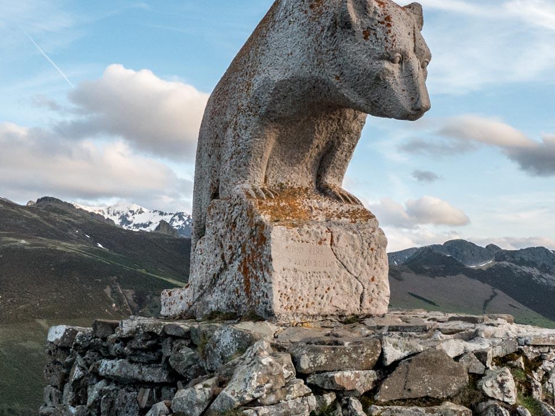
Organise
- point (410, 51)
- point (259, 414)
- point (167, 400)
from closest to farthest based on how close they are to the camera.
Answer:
1. point (259, 414)
2. point (167, 400)
3. point (410, 51)

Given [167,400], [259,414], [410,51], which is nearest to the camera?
[259,414]

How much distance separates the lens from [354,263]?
10.8 m

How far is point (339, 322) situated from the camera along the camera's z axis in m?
9.87

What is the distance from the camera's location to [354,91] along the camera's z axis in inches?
400

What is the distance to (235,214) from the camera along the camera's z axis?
10.8 metres

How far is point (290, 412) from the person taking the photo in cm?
717

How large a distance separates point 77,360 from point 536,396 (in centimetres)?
713

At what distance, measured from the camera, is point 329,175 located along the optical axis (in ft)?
40.2

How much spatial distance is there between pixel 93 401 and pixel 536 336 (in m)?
6.40

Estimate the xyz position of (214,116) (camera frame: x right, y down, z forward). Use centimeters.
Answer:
(-108, -161, 1237)

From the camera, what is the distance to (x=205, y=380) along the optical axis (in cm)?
779

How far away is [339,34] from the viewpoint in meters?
10.1

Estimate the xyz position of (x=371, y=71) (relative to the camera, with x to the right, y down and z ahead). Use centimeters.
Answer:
(136, -196, 992)

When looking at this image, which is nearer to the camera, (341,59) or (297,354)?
(297,354)

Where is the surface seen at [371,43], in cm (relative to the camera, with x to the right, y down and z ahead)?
(136, -236, 995)

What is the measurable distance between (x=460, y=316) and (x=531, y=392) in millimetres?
2855

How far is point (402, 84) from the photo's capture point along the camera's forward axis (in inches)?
394

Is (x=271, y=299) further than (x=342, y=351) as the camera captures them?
Yes

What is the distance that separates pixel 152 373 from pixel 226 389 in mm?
2631

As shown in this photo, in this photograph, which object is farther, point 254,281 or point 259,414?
point 254,281

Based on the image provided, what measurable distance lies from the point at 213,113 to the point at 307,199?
94.6 inches

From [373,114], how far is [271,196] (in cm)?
207
